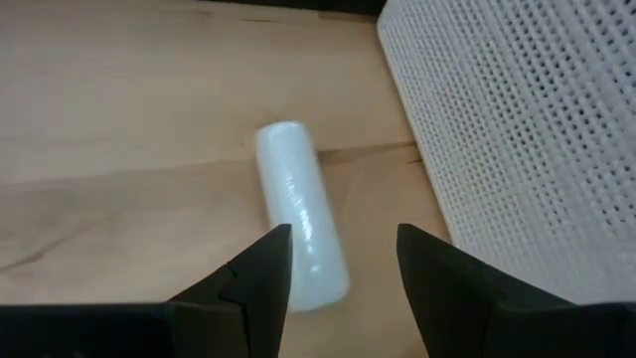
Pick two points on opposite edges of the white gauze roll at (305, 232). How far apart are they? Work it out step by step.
Real size ≈ 8.1 cm
Edges: (281, 123), (321, 304)
Size in the image = √((321 − 281)² + (304 − 123)²) = 185 px
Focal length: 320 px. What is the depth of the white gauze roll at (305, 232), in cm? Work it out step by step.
Distance = focal length × real size / size in the image = 320 × 8.1 / 185 = 14.0 cm
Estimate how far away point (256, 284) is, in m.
0.065
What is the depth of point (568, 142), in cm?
10.6
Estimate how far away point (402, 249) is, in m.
0.101
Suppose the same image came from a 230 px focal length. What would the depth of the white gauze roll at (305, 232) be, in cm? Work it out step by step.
Distance = focal length × real size / size in the image = 230 × 8.1 / 185 = 10.1 cm
